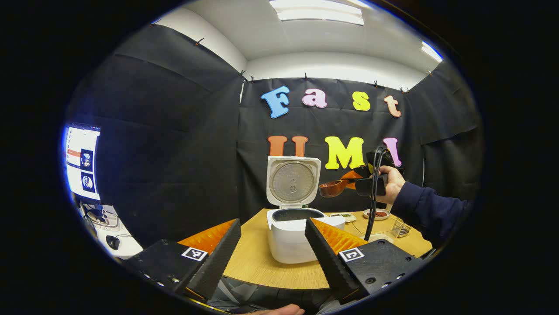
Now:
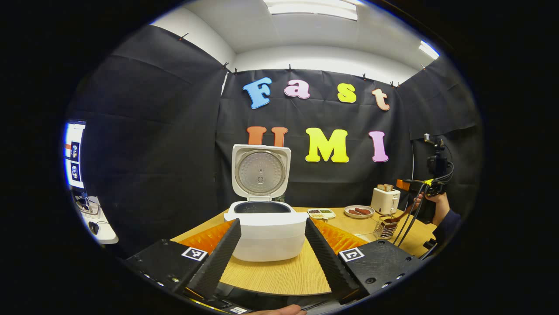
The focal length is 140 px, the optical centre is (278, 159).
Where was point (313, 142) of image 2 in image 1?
[332, 150]
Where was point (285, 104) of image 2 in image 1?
[303, 113]
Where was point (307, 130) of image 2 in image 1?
[326, 139]
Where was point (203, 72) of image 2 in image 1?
[222, 80]
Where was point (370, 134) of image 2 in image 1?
[384, 140]
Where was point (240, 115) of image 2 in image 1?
[261, 124]
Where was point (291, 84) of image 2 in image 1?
[309, 93]
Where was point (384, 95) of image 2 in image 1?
[395, 102]
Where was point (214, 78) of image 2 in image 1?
[232, 86]
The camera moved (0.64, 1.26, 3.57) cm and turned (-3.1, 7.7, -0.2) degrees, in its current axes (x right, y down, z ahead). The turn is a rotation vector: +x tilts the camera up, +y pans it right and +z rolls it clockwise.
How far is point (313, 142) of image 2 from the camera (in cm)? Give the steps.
Match in image 1: (332, 150)
Lens distortion: small
With the camera's turn undone = (332, 150) rotated by (3.1, -7.7, 0.2) degrees = (312, 143)
Disparity in x = 312 - 313 = -1 px, too small to triangulate
Depth by eye ≈ 101.5 cm
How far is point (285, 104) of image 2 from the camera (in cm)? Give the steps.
Match in image 1: (303, 113)
Lens distortion: too large to triangulate
Depth by eye ≈ 105.8 cm
